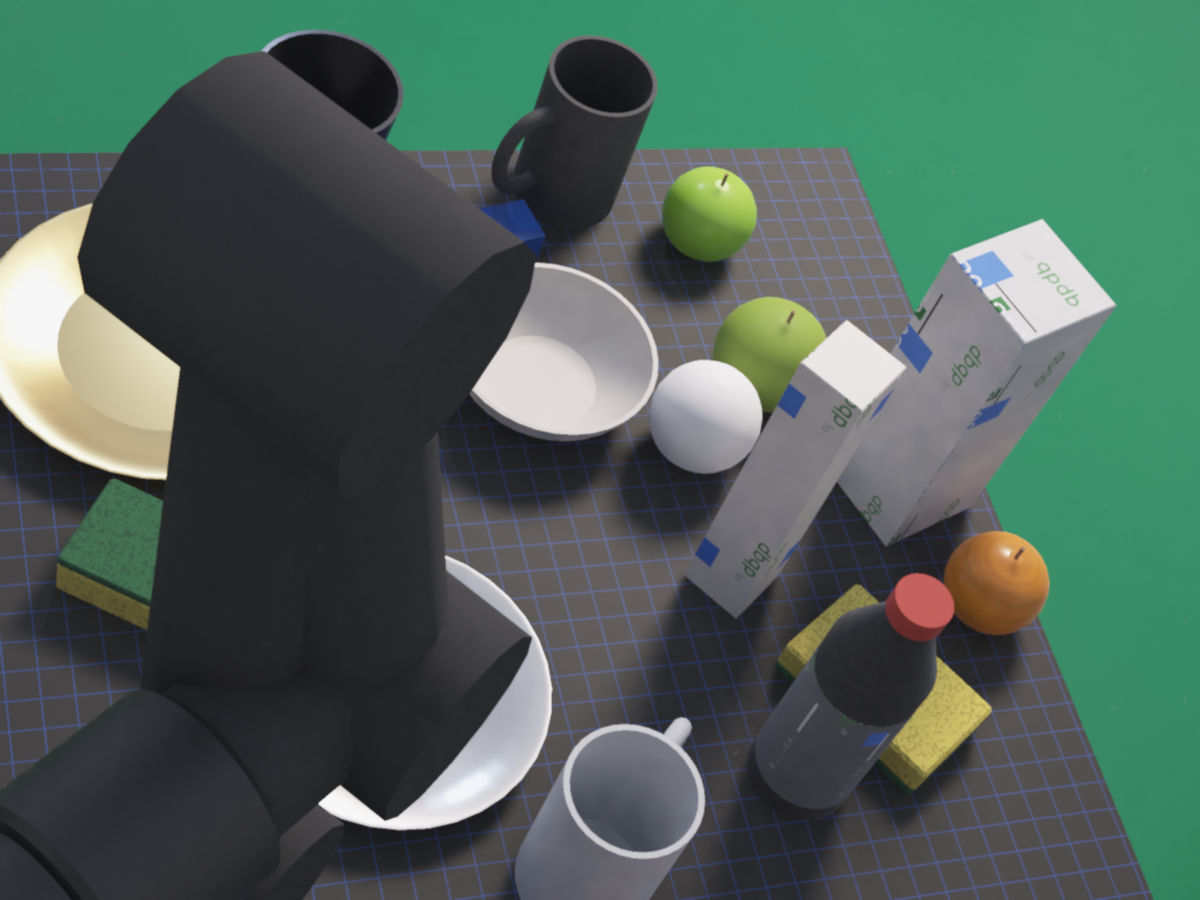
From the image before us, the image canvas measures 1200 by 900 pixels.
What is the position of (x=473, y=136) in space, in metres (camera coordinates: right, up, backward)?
(-0.140, 0.347, -2.250)

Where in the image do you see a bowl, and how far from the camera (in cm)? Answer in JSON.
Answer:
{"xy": [570, 360], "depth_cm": 123.7}

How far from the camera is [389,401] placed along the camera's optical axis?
488mm

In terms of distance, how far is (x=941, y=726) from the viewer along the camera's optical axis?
3.695 ft

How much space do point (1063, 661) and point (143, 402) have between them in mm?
1179

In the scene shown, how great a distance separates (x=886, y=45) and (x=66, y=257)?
155.4cm

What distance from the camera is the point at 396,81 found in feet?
3.938

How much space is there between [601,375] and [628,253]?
0.111m

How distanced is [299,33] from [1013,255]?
1.437ft

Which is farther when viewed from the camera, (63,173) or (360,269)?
(63,173)

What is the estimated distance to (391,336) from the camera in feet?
1.541

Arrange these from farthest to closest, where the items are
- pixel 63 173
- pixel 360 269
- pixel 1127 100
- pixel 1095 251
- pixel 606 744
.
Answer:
pixel 1127 100, pixel 1095 251, pixel 63 173, pixel 606 744, pixel 360 269

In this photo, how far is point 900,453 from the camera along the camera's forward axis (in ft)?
3.872

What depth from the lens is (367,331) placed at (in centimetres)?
47.1

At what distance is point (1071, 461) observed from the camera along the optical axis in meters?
2.200

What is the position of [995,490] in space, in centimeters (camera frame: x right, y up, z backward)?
(41.8, -4.3, -214.8)

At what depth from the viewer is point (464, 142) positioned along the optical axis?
2.241 m

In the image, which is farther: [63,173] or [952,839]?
[63,173]

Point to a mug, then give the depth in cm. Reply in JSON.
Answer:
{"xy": [622, 809], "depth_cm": 104.4}
